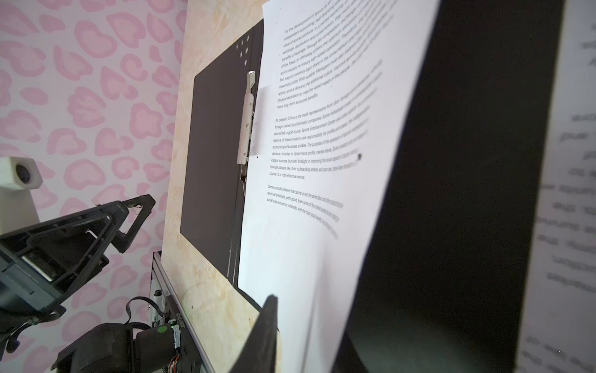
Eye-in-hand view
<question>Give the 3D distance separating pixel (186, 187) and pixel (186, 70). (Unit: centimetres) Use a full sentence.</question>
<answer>Pixel (186, 187) and pixel (186, 70) sit about 27.0 cm from each other.</answer>
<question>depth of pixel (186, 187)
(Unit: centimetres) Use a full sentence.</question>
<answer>In this image, the depth of pixel (186, 187) is roughly 42.4 cm.</answer>
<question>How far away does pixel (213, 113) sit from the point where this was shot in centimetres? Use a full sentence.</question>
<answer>Measured from the camera, pixel (213, 113) is 34.4 cm away.</answer>
